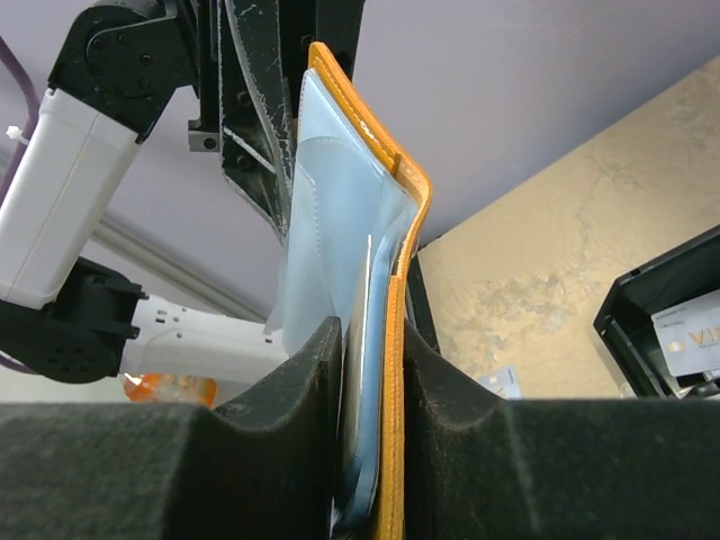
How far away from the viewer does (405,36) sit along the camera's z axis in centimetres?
52.9

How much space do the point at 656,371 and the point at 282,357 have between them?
0.34 metres

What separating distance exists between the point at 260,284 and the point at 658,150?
632mm

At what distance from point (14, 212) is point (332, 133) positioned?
0.29 metres

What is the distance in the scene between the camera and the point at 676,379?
0.37m

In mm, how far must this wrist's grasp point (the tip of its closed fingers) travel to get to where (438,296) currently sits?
500

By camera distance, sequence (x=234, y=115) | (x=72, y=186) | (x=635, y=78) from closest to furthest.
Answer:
(x=234, y=115) → (x=72, y=186) → (x=635, y=78)

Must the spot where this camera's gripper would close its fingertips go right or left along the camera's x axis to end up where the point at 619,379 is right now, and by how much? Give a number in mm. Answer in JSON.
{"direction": "right", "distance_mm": 242}

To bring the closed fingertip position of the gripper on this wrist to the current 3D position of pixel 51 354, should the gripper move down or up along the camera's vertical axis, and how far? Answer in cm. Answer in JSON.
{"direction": "down", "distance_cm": 4.9}

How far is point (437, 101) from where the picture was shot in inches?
23.21

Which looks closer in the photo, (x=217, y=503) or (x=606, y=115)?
(x=217, y=503)

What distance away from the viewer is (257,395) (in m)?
0.08

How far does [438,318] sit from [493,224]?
0.526ft

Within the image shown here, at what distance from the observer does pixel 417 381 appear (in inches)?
3.49

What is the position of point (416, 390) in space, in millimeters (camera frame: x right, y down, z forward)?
(9, 22, 85)

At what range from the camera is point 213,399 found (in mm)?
876

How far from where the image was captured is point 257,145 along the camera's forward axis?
205 mm

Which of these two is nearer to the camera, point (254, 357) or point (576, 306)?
point (254, 357)

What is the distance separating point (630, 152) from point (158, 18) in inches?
21.12

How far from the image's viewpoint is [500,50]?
547 mm

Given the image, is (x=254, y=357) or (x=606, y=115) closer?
(x=254, y=357)

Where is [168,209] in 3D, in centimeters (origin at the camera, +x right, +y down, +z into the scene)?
(-30.6, -10.1, 67.4)

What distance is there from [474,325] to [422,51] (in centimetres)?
35.0

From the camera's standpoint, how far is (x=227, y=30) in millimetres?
182

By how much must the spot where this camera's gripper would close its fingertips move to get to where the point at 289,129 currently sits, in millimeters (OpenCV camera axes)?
(-30, -74, 26)

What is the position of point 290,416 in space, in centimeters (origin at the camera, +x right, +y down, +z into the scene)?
(-1.1, 2.1, 6.4)

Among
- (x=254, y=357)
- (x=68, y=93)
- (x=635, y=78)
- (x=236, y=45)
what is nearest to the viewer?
(x=236, y=45)
